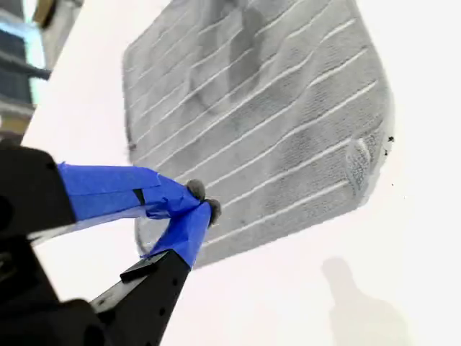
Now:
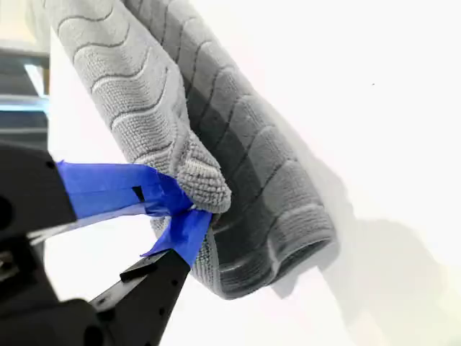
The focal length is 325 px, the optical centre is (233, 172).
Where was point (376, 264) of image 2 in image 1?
[267, 288]
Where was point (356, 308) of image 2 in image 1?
[248, 312]
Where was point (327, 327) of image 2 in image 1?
[227, 320]
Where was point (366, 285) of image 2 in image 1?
[258, 299]
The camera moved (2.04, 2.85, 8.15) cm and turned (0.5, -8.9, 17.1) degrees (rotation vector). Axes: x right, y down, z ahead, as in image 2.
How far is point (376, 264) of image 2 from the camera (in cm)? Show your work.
Same point in image 1: (267, 288)
Lens distortion: small
Without the rotation = (267, 288) rotated by (-0.5, 8.9, -17.1) degrees = (354, 272)
Shift in x = 354 - 376 = -22 px
Pixels from centre = 354 - 233 = 121 px
Depth = (focal length * move right - pixels from centre * move ahead) / shift = (325 * 2.04 - 121 * 8.15) / (-22) = (663 - 986.15) / (-22) = -323.15 / (-22) = 14.7 cm
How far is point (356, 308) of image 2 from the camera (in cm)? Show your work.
Same point in image 1: (248, 312)
Lens distortion: small
Without the rotation = (248, 312) rotated by (-0.5, 8.9, -17.1) degrees = (342, 301)
Shift in x = 342 - 356 = -14 px
Pixels from centre = 342 - 233 = 109 px
Depth = (focal length * move right - pixels from centre * move ahead) / shift = (325 * 2.04 - 109 * 8.15) / (-14) = (663 - 888.35) / (-14) = -225.35 / (-14) = 16.1 cm
